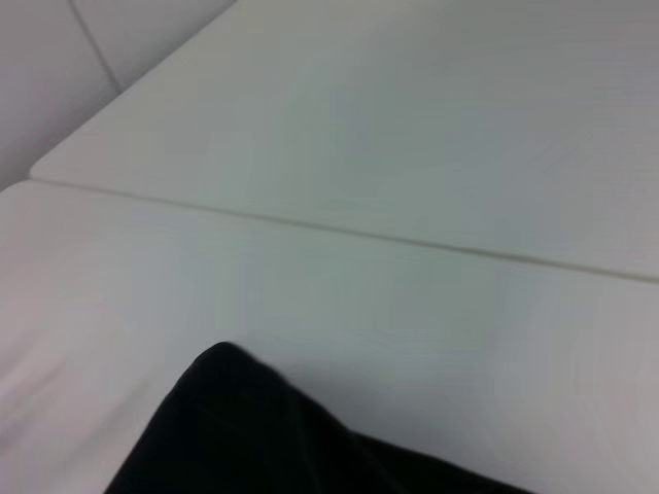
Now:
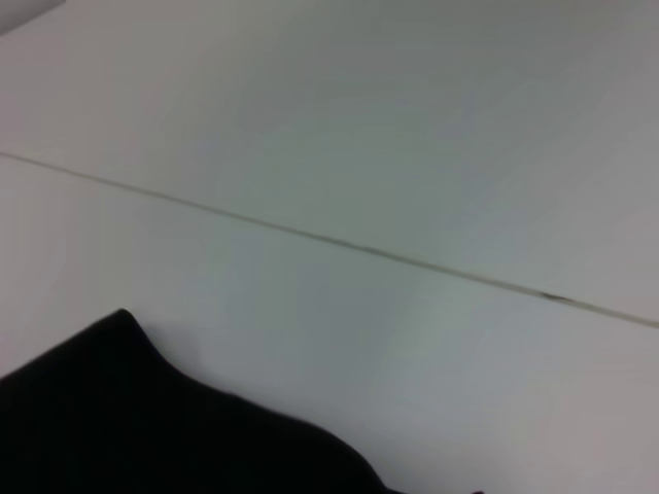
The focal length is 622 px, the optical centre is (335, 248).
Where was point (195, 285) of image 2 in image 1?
[355, 306]
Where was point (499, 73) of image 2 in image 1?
[634, 55]
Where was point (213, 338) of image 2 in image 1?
[383, 356]
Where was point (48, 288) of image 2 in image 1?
[223, 319]
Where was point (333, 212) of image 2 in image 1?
[479, 221]
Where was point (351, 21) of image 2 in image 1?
[464, 23]
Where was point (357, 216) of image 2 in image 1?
[506, 223]
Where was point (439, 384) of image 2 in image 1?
[626, 390]
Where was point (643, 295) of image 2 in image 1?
out of view
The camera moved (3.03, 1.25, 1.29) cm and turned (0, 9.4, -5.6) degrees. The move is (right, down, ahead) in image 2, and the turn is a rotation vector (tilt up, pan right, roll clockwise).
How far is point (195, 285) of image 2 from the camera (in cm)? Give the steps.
In image 1: (355, 306)
Lens distortion: small
Corrected for the turn = (355, 306) rotated by (0, -9.4, 5.6) degrees = (247, 303)
Shift in x = 247 - 195 = 52 px
Pixels from centre = 247 - 335 = -88 px
Depth = (focal length * move right - pixels from centre * move ahead) / shift = (622 * 3.03 - (-88) * 1.29) / 52 = (1884.66 - (-113.52)) / 52 = 1998.18 / 52 = 38.4 cm
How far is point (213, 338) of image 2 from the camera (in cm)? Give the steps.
In image 1: (383, 356)
Lens distortion: small
Corrected for the turn = (383, 356) rotated by (0, -9.4, 5.6) degrees = (270, 355)
Shift in x = 270 - 213 = 57 px
Pixels from centre = 270 - 335 = -65 px
Depth = (focal length * move right - pixels from centre * move ahead) / shift = (622 * 3.03 - (-65) * 1.29) / 57 = (1884.66 - (-83.85)) / 57 = 1968.51 / 57 = 34.5 cm
